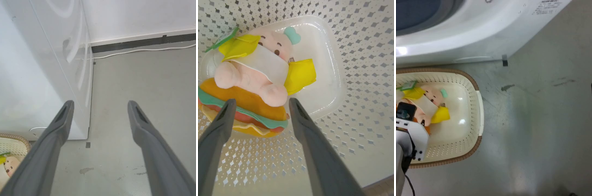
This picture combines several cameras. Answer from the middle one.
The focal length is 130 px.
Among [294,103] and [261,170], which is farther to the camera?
[261,170]

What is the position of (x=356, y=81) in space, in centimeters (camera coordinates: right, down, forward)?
(9.6, -2.8, 24.1)

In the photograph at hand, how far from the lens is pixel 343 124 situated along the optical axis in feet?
0.775

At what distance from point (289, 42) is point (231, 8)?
10.0 cm

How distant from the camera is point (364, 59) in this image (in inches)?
8.42

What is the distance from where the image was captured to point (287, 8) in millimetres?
190

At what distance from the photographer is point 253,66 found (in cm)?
16.7

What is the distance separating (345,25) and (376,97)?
0.114 metres

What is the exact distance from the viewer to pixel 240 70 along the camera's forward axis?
0.544 feet

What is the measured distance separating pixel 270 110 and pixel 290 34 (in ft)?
0.458

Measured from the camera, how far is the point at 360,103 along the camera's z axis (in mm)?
239

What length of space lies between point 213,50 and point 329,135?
238 millimetres

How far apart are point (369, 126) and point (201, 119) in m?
0.243

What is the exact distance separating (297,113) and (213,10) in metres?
0.153

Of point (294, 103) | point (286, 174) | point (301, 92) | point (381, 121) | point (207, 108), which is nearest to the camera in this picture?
point (294, 103)

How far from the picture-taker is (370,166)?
158mm

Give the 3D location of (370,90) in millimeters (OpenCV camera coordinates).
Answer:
(106, -11, 220)

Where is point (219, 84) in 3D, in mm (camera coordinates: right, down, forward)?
(-95, -18, 151)

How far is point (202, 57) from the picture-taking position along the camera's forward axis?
7.58 inches

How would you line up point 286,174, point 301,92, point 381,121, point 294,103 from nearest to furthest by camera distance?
point 294,103 < point 286,174 < point 381,121 < point 301,92

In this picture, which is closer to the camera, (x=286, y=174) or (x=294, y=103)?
(x=294, y=103)

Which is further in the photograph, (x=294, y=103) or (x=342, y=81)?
(x=342, y=81)

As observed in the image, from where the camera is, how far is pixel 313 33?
24.4cm
